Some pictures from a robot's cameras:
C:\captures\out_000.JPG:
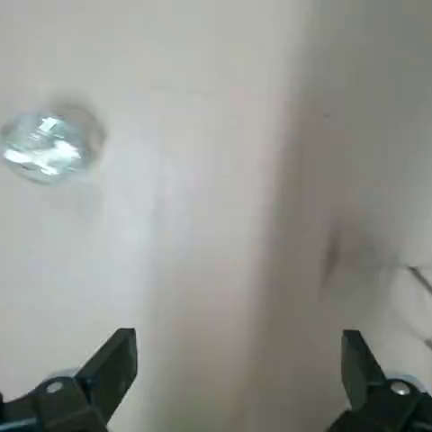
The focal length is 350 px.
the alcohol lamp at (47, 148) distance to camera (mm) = 403
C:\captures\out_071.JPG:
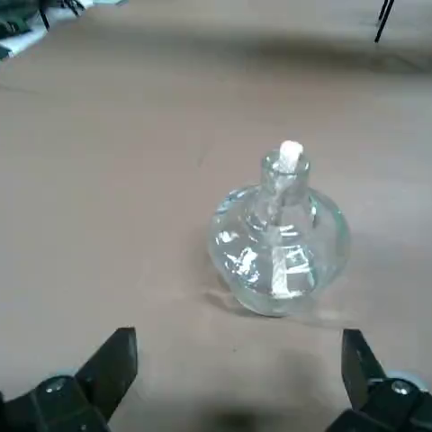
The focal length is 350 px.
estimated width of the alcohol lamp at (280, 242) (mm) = 78
